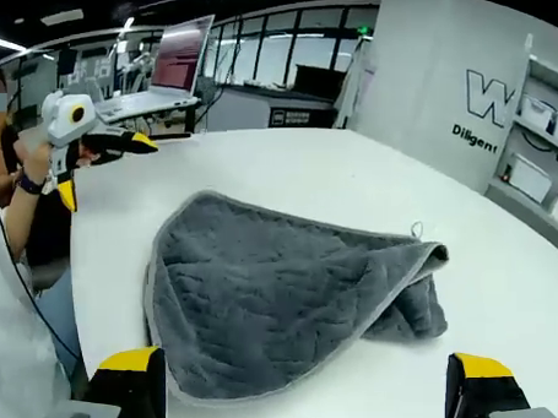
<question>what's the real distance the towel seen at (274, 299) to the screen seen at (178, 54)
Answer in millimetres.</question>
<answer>Around 758 mm, point to point.</answer>
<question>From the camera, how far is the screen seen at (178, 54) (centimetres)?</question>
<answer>Somewhere near 64.3 cm.</answer>
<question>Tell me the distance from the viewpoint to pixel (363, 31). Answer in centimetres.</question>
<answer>The camera is 301.4 cm from pixel (363, 31).</answer>
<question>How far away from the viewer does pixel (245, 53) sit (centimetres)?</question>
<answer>I'd estimate 510.4 cm.</answer>
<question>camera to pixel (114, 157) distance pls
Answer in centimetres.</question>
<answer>Maybe 56.1 cm.</answer>
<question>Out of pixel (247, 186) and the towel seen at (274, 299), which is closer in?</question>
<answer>The towel seen at (274, 299) is closer.</answer>
